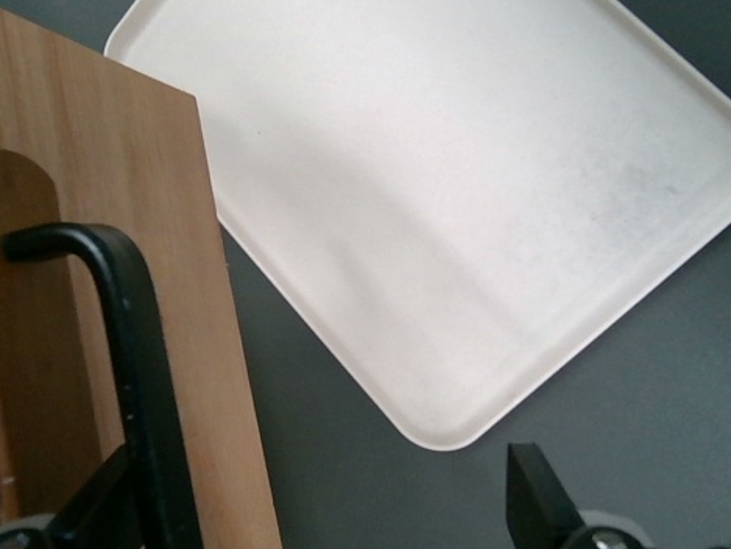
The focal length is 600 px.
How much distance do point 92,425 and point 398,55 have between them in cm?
30.4

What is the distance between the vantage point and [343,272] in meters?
0.405

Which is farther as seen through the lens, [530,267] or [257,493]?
[530,267]

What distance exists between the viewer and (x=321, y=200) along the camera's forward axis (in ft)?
1.331

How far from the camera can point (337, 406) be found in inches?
16.34

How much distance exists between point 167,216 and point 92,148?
3.7 cm

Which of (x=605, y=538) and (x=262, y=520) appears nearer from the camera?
(x=605, y=538)

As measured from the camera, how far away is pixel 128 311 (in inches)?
4.92

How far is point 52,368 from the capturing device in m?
0.149

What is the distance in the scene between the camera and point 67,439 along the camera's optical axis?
14.9 centimetres

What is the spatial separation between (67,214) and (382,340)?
25.9 centimetres

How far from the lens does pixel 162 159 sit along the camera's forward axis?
0.216m

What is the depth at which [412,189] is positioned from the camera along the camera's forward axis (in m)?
0.387

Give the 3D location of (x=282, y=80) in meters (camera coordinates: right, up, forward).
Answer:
(-0.057, 0.134, 0.408)

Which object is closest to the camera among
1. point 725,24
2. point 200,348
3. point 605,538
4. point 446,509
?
point 605,538

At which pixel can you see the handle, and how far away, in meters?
(144,389), 0.123 meters

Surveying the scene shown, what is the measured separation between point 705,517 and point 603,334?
0.388 ft

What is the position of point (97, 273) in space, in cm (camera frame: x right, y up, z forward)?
(-5.7, 0.0, 12.7)
